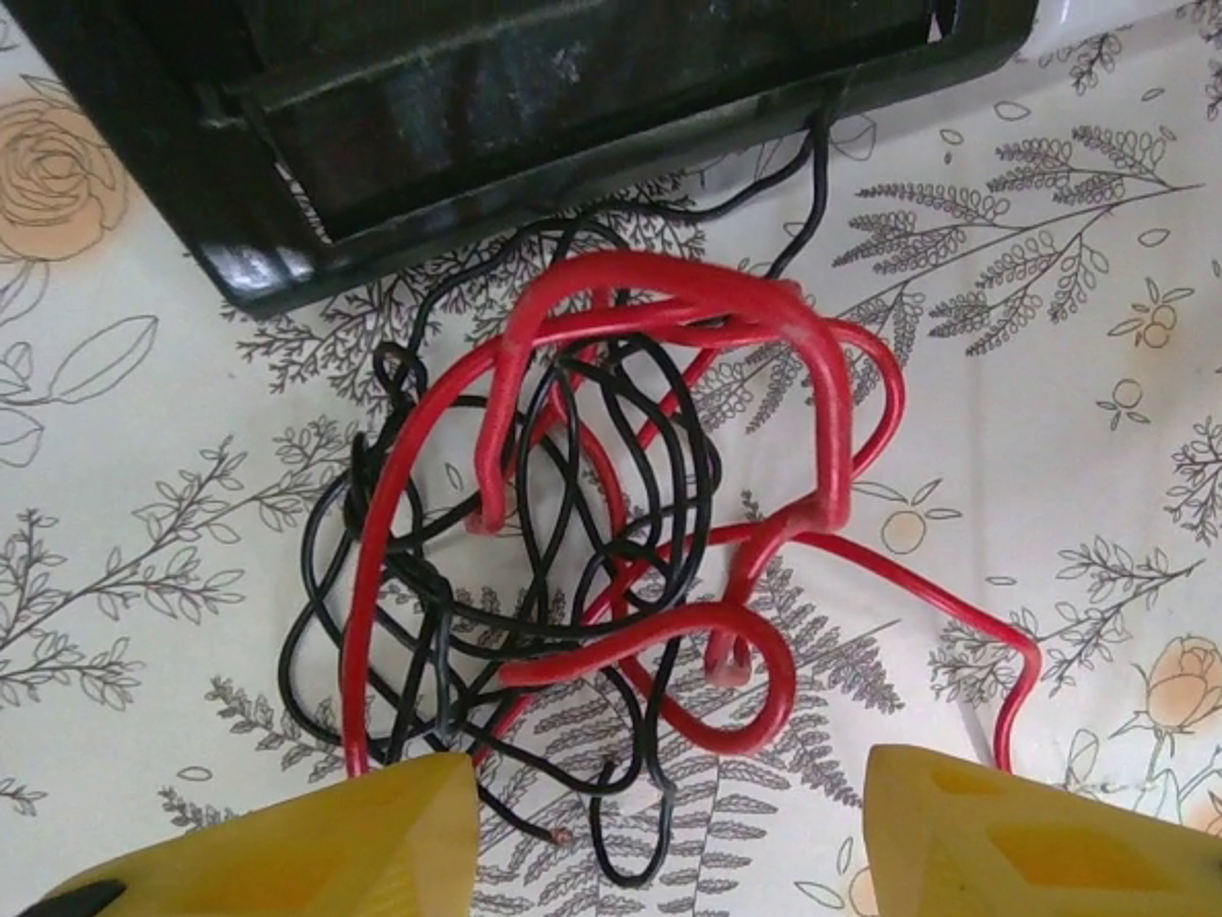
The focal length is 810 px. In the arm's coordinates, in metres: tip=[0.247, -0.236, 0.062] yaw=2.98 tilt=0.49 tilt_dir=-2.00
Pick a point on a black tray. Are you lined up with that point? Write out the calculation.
Black tray: at (503, 126)
Spot straight below the gripper: (631, 702)
Offset right in the image ≈ -0.019 m
Offset up in the image ≈ 0.082 m
Image right, in the arm's axes = (cos(yaw), sin(yaw)) = (cos(2.98), sin(2.98)) = (-0.987, 0.161)
Image up, in the arm's axes = (-sin(yaw), cos(yaw)) = (-0.161, -0.987)
Move = offset right × image right + offset up × image up = -0.019 × (-0.987, 0.161) + 0.082 × (-0.161, -0.987) = (0.006, -0.084) m
Target = tip + move = (0.247, -0.236) + (0.006, -0.084) = (0.253, -0.320) m
Distance to move = √(0.006² + (-0.084)²) = 0.084 m
Lined up (within 0.02 m)? 0.084 ≥ 0.02, so no
